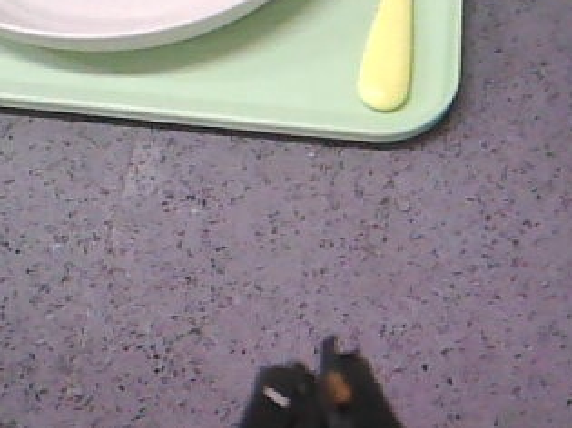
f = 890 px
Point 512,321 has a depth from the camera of 330 mm.
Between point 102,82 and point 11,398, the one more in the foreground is point 11,398.
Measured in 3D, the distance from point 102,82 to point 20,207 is 67 mm.
